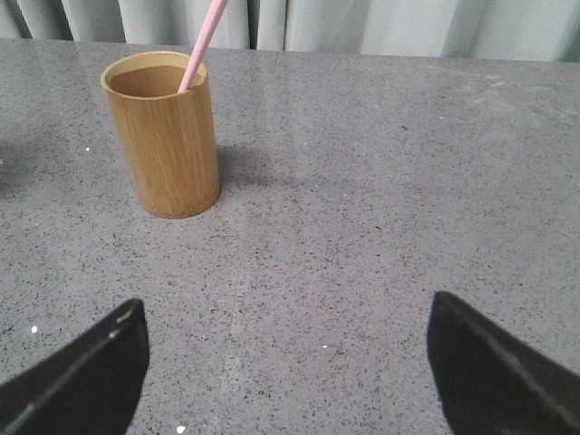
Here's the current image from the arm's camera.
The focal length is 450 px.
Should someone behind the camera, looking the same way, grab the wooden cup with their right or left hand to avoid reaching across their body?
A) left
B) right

A) left

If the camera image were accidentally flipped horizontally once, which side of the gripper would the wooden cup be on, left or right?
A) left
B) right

B) right

